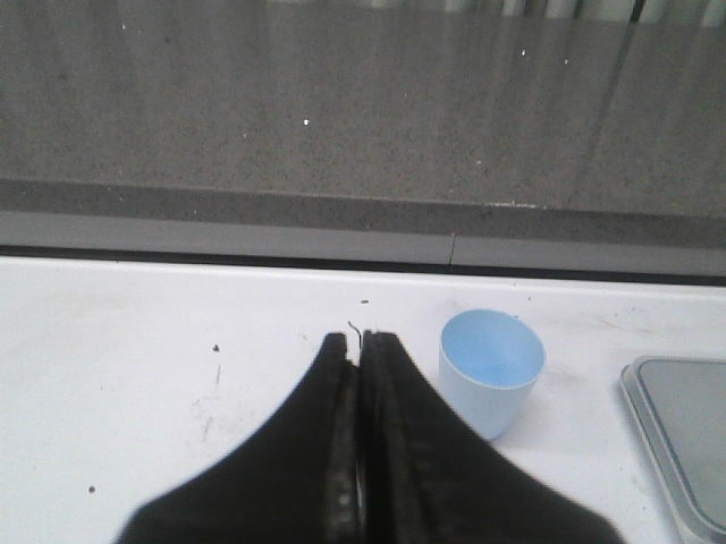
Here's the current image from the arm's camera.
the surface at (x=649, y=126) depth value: 0.67m.
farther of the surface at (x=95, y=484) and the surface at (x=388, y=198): The surface at (x=388, y=198).
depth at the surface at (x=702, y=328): 0.54m.
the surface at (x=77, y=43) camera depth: 0.79m.
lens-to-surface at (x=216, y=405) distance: 0.45m.
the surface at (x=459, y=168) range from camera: 0.57m.
